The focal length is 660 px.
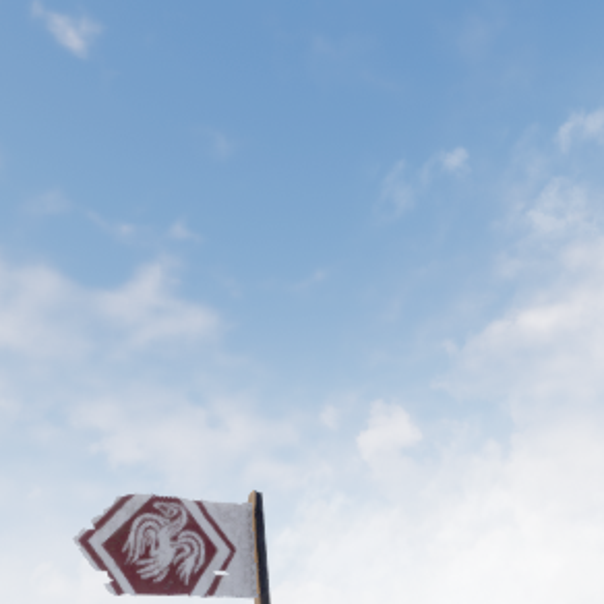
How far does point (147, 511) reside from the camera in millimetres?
9775

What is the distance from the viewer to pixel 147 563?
30.8ft

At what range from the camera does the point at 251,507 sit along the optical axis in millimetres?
10844

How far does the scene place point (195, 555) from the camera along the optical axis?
9.86m

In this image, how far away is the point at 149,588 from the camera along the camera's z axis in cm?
922

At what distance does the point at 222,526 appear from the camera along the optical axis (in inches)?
408

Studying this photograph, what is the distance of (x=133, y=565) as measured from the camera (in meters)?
9.24
